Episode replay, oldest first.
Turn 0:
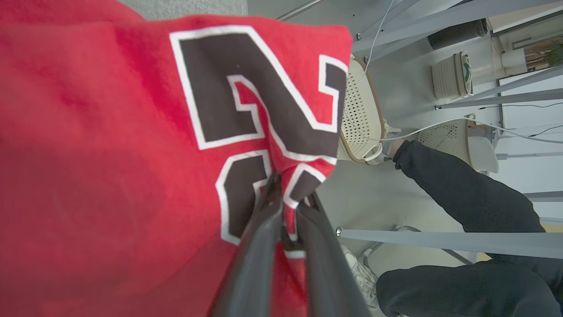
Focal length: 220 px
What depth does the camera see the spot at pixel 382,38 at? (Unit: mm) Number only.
675
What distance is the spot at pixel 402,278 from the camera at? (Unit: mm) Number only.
657
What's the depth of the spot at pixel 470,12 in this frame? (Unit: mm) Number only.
502
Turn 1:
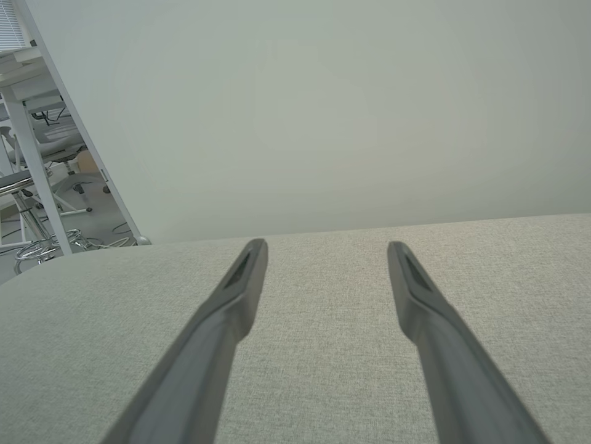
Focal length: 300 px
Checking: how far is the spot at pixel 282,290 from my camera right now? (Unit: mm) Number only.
344
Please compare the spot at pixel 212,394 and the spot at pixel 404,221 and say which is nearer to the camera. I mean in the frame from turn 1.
spot at pixel 212,394
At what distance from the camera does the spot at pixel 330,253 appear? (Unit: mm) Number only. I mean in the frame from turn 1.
402
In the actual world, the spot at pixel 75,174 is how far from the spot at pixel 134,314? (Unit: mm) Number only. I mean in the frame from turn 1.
2793
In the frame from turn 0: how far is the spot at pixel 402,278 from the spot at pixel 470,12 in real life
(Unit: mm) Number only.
755
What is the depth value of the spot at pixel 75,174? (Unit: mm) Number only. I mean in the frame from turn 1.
2577
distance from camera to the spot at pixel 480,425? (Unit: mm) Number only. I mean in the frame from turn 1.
52
